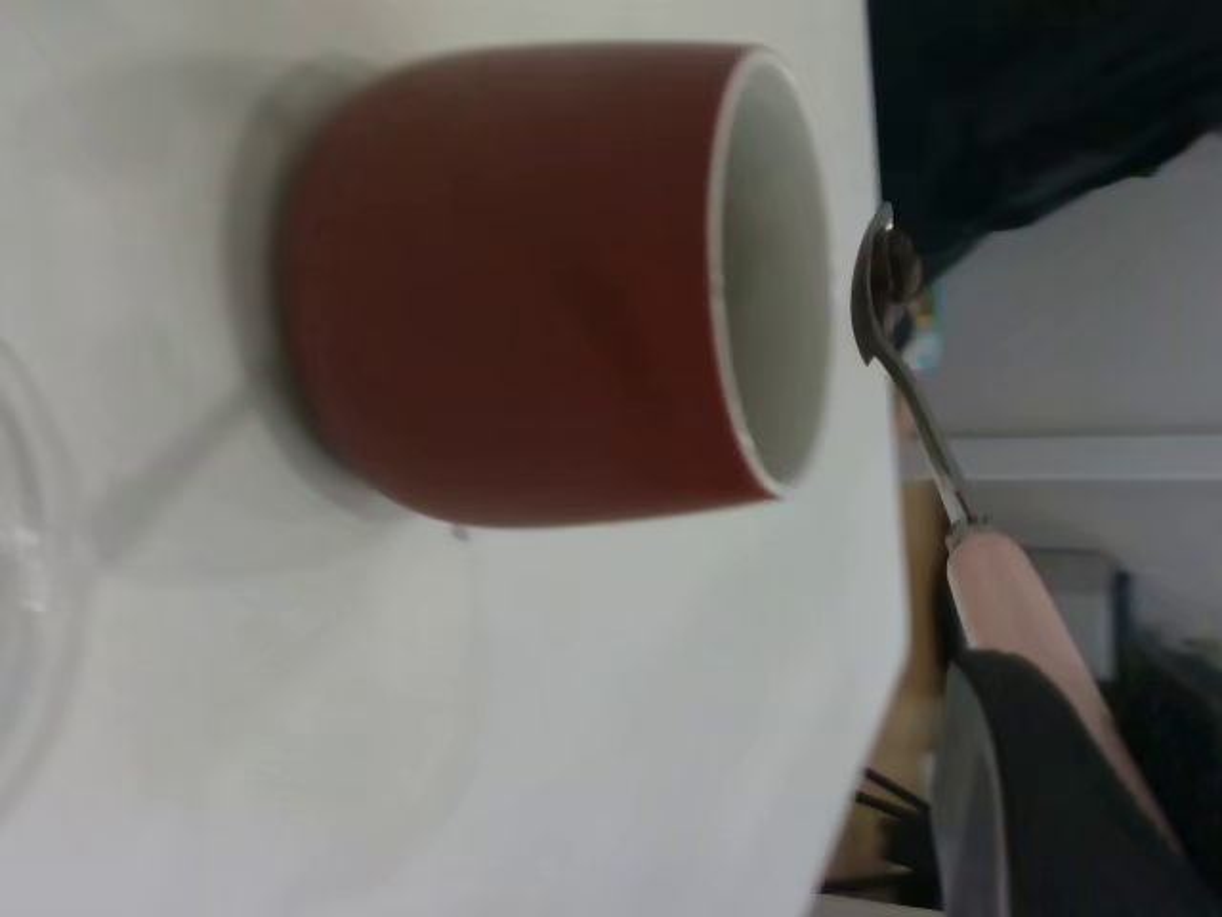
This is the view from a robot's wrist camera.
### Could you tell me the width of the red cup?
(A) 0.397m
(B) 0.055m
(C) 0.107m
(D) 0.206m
C

